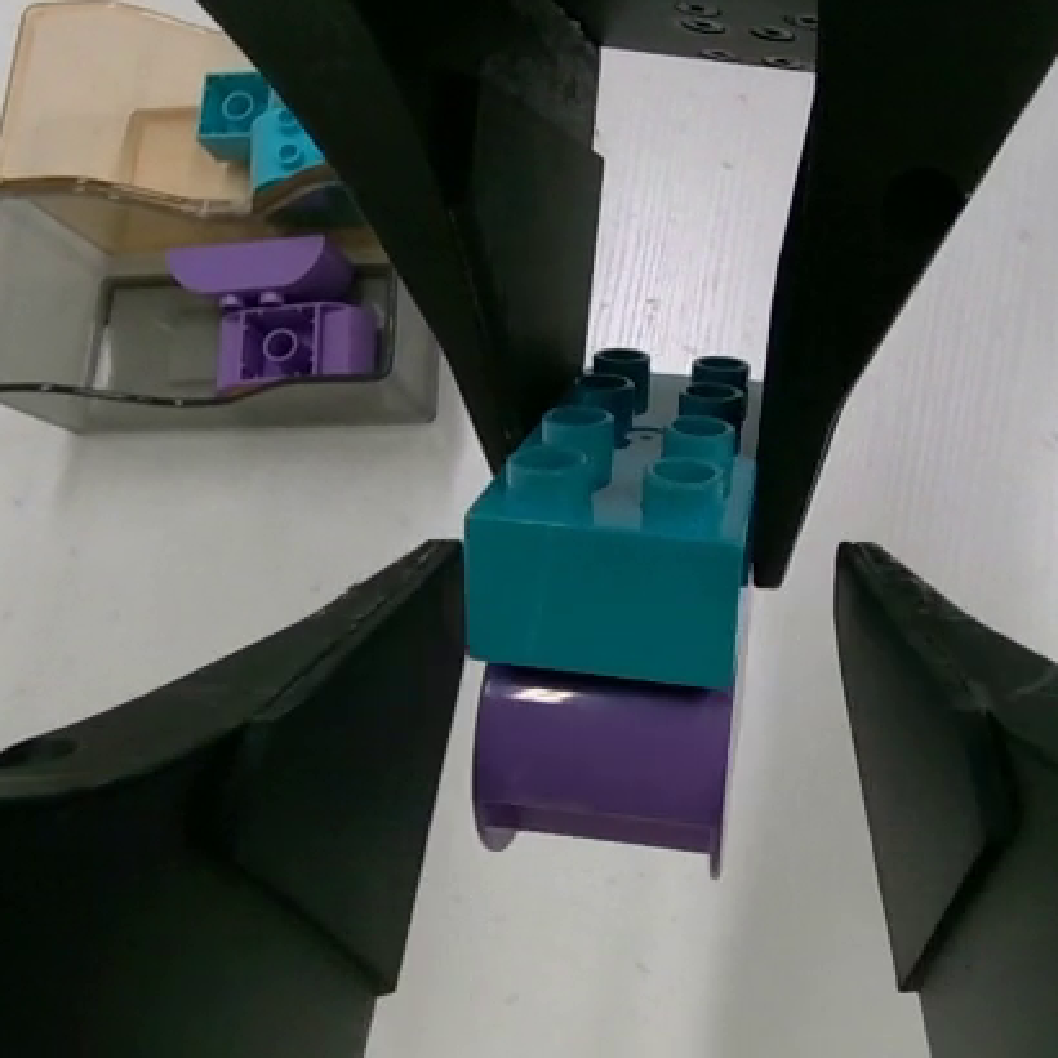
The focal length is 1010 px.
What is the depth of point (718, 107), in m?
0.43
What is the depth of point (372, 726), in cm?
10.9
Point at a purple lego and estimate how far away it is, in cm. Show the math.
Pixel: (581, 754)
Edge pixels: (476, 754), (727, 783)
Size in pixels = √((727 − 476)² + (783 − 754)²) = 253 px
Actual size ≈ 3.1 cm
Distance from the camera = focal length × actual size ÷ size in pixels = 1010 × 3.1 ÷ 253 = 12.4 cm
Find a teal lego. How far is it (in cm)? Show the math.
Pixel: (605, 543)
Edge pixels: (481, 497), (748, 526)
Size in pixels = √((748 − 481)² + (526 − 497)²) = 269 px
Actual size ≈ 3.1 cm
Distance from the camera = focal length × actual size ÷ size in pixels = 1010 × 3.1 ÷ 269 = 11.6 cm
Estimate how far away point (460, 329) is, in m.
0.13
